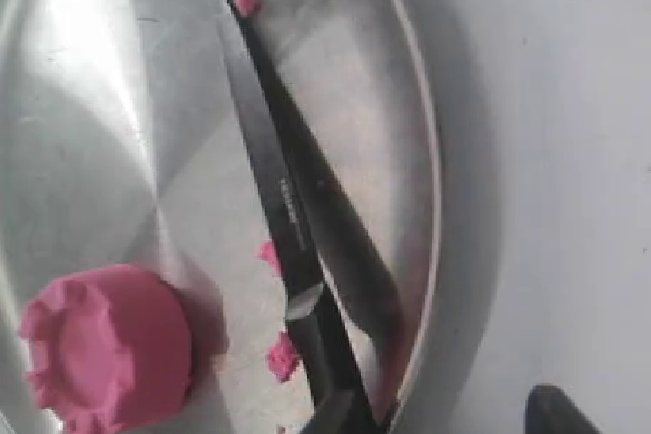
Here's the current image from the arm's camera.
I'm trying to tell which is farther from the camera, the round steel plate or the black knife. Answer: The round steel plate
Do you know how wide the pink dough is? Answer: About 6.3 centimetres
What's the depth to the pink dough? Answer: About 25.2 centimetres
